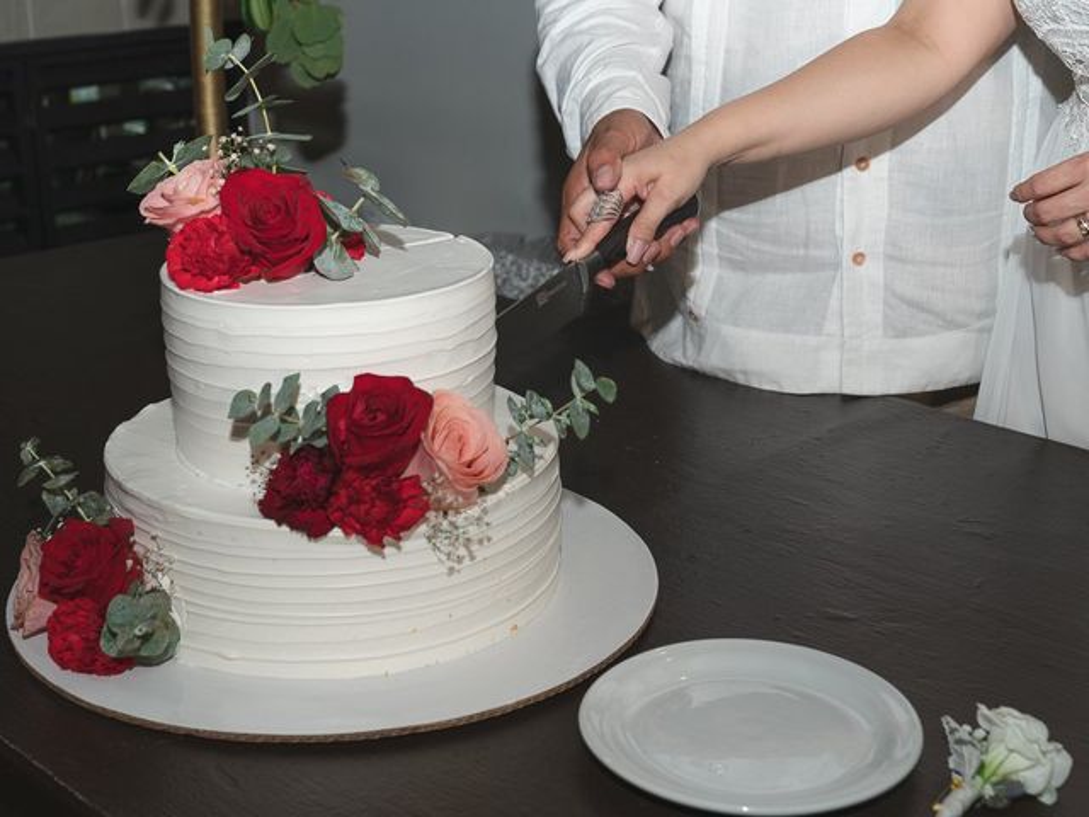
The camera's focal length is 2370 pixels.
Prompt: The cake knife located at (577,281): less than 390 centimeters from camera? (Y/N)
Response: Y

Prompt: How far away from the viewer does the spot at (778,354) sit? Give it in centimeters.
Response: around 198.5 centimeters

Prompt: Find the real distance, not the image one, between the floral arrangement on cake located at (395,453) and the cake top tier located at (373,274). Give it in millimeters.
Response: around 151 millimeters

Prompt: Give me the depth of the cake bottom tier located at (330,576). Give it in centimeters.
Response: around 140.3 centimeters

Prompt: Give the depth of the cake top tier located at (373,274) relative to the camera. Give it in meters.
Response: around 1.473 meters

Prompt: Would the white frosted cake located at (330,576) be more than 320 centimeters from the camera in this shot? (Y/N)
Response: N

